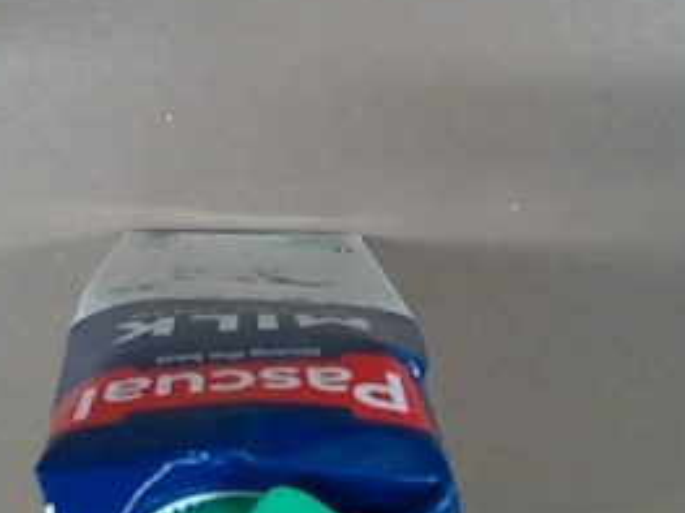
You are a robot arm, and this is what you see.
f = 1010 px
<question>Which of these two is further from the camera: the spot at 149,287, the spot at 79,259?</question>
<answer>It would be the spot at 79,259.</answer>
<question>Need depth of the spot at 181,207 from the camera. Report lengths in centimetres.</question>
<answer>It's about 31.4 centimetres away.</answer>
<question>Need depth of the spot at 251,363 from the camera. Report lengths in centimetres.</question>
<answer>Looks like 16.6 centimetres.</answer>
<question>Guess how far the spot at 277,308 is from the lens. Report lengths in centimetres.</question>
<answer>Around 20.2 centimetres.</answer>
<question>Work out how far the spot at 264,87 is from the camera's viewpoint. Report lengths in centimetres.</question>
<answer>Maybe 30.8 centimetres.</answer>
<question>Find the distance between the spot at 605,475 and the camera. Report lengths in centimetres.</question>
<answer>Maybe 34.2 centimetres.</answer>
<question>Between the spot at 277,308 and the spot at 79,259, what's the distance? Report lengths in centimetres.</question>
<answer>13.4 centimetres</answer>
